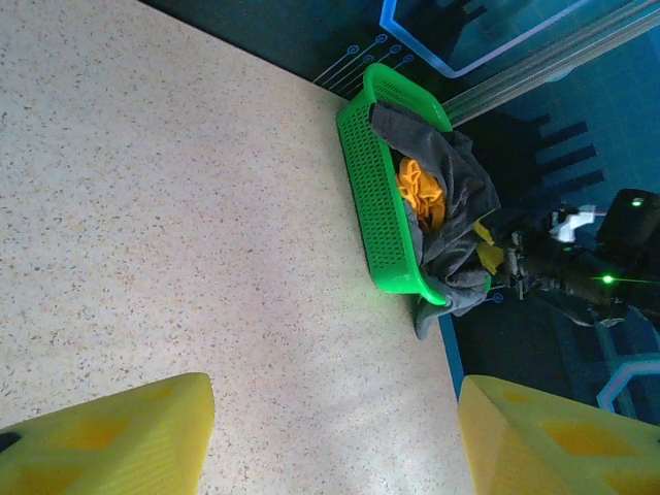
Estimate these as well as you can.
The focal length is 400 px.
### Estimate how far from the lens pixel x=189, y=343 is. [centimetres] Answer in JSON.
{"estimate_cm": 37.2}

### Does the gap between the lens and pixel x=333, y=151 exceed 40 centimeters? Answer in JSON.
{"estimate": true}

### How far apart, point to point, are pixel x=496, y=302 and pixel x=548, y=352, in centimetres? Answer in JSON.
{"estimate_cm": 11.6}

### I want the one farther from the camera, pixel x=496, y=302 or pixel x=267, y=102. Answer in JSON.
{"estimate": "pixel x=496, y=302"}

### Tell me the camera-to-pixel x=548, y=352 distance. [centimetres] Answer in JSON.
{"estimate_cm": 66.3}

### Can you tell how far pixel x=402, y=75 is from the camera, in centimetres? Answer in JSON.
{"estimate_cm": 66.9}

